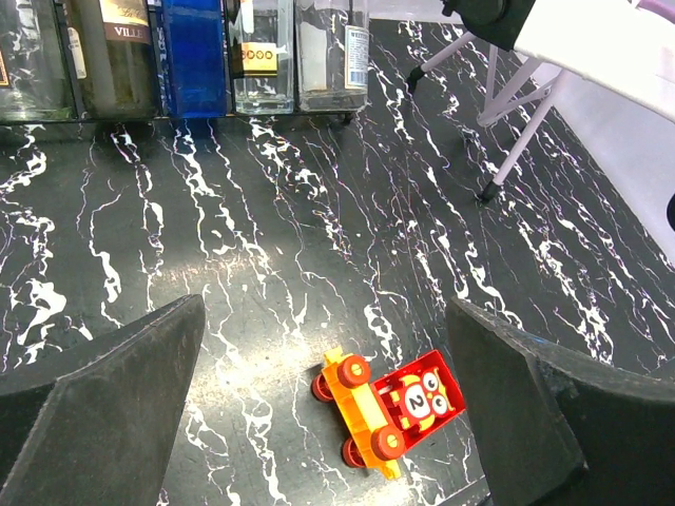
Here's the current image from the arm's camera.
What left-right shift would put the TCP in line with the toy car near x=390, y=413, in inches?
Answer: Around 2.4 in to the right.
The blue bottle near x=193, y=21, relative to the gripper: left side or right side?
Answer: left
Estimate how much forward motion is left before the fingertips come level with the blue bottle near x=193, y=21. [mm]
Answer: Still 377 mm.
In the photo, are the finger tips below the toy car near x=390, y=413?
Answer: No.
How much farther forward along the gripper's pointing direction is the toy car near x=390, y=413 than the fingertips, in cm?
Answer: 5.5 cm in the pointing direction.
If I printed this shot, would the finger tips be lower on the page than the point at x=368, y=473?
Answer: No.
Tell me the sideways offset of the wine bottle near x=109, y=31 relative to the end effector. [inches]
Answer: It comes to 8.2 in to the left.
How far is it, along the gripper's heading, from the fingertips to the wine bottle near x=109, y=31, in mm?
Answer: 328 mm from the fingertips.
